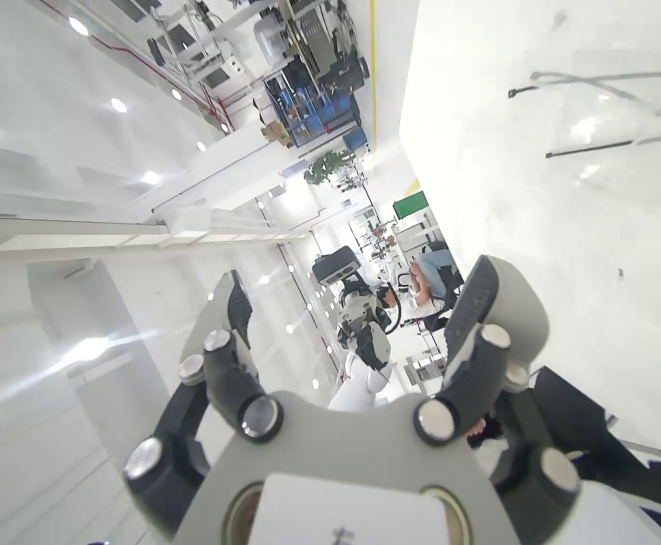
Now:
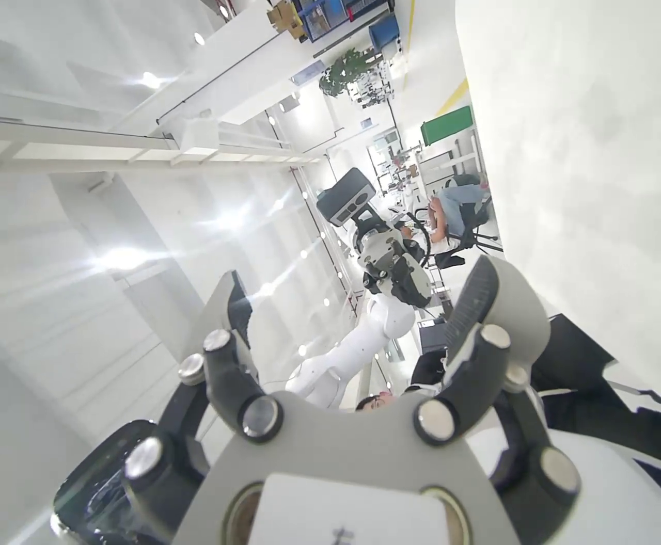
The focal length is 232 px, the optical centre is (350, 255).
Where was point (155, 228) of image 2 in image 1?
[129, 312]
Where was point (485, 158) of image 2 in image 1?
[442, 228]
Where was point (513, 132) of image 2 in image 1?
[454, 211]
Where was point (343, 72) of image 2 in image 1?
[323, 167]
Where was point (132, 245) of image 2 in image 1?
[99, 333]
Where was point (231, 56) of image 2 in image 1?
[228, 159]
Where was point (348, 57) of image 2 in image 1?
[327, 156]
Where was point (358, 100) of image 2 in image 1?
[338, 186]
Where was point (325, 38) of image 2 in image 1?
[308, 144]
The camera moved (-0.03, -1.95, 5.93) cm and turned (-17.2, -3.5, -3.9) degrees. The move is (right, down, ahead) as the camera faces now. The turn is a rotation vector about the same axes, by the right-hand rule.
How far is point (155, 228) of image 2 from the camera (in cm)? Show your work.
In image 1: (129, 312)
Lens distortion: small
Without the rotation = (129, 312) rotated by (17.2, 3.5, 3.9) degrees = (157, 227)
Disparity in x = 157 − 155 = 2 px, too small to triangulate
Depth by eye ≈ 453.7 cm
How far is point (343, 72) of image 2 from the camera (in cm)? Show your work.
In image 1: (323, 167)
Lens distortion: small
Without the rotation = (323, 167) rotated by (17.2, 3.5, 3.9) degrees = (343, 73)
Disparity in y = 73 − 72 = 1 px, too small to triangulate
Depth by eye ≈ 484.9 cm
